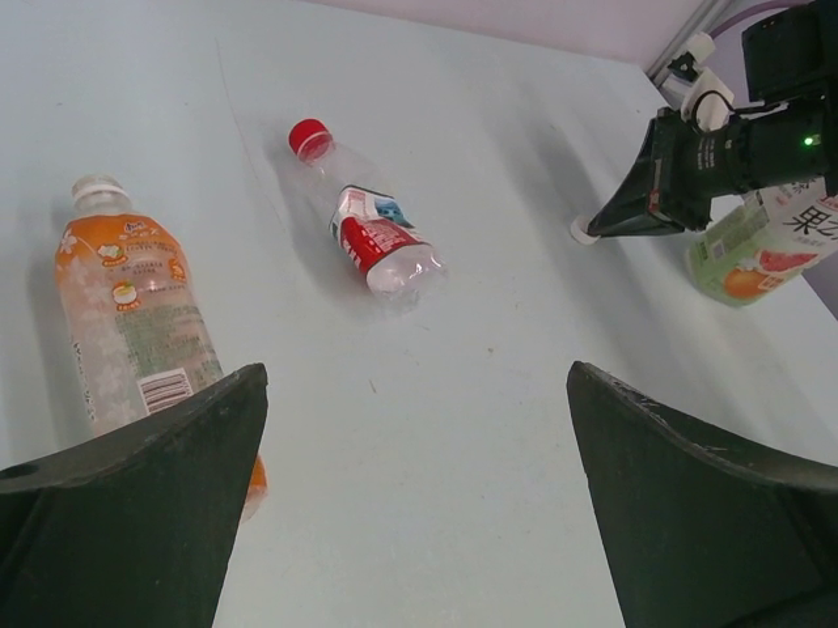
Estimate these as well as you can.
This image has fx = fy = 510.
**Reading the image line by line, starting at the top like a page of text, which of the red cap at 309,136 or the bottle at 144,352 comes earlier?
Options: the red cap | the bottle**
the red cap

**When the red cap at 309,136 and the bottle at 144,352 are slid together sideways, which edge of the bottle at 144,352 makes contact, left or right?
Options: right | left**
right

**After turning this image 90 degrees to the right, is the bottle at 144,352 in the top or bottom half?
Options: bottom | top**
top

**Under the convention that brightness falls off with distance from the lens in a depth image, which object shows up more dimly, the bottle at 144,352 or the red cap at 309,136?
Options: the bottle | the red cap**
the red cap

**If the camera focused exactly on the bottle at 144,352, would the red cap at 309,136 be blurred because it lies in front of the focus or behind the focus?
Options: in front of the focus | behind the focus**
behind the focus

